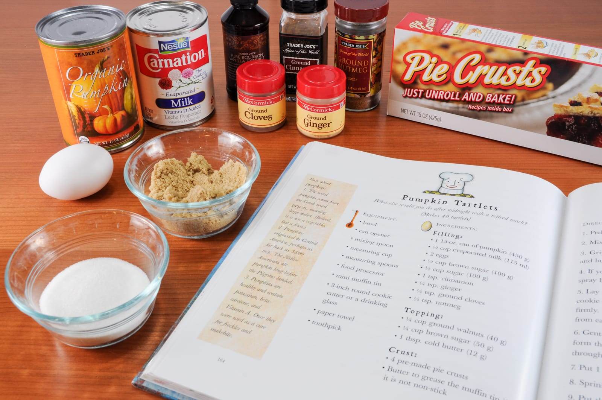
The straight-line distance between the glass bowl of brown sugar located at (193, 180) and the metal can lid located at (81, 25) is 15 cm.
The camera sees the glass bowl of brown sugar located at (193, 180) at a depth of 65 cm.
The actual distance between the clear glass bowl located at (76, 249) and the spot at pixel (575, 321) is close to 35 cm.
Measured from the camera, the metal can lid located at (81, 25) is 66 cm away.
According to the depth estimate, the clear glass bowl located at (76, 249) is 59 cm from the camera.
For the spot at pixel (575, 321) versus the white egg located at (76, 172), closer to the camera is the spot at pixel (575, 321).
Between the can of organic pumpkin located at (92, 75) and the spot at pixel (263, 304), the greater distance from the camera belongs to the can of organic pumpkin located at (92, 75).
